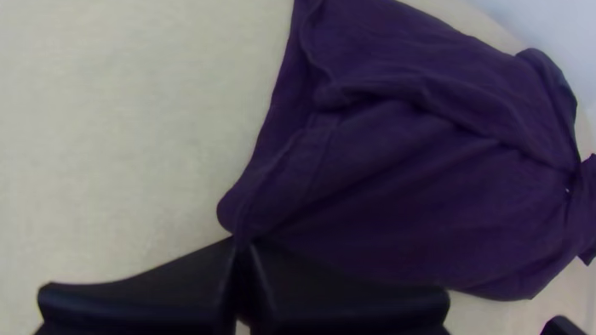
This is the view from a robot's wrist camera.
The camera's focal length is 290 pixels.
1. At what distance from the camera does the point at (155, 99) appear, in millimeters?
172 mm.
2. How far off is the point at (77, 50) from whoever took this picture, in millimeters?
167 mm.
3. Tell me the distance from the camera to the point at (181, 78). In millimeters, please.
182 mm.
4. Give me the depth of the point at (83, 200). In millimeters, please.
137 mm.
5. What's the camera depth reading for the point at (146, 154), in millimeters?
158 mm.
